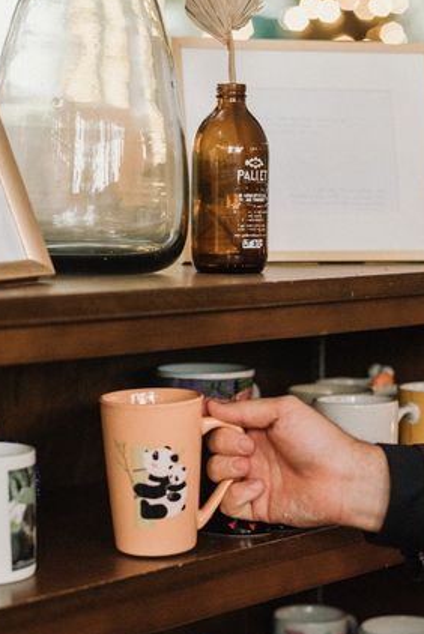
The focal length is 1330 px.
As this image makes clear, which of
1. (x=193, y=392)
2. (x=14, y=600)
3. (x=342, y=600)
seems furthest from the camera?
(x=342, y=600)

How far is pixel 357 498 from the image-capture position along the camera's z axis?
52.2 inches

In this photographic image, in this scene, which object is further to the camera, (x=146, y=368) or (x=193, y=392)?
(x=146, y=368)

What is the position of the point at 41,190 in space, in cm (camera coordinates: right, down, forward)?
(-16, -12, 126)

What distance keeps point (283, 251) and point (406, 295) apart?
0.17 meters

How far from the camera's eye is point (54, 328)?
105cm

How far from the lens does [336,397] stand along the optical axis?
146cm

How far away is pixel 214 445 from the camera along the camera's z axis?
129cm

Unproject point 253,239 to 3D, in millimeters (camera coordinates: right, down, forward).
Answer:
(41, -78, 1341)

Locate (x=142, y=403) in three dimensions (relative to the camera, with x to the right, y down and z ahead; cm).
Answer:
(-6, 8, 121)

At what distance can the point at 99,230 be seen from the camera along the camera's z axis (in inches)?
50.3

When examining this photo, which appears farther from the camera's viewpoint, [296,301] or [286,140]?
[286,140]

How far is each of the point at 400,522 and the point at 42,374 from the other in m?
0.43

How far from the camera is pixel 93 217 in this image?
1271 millimetres

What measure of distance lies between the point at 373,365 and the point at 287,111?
36cm

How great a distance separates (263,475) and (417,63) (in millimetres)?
594

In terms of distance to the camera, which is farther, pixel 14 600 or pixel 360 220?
pixel 360 220

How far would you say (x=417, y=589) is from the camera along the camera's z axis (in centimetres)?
174

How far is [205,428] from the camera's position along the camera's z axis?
1232mm

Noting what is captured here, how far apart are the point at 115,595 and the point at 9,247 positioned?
0.30 m

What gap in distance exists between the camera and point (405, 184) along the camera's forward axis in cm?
159

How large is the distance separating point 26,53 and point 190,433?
41 cm

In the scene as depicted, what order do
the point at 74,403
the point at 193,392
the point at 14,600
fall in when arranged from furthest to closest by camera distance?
the point at 74,403, the point at 193,392, the point at 14,600
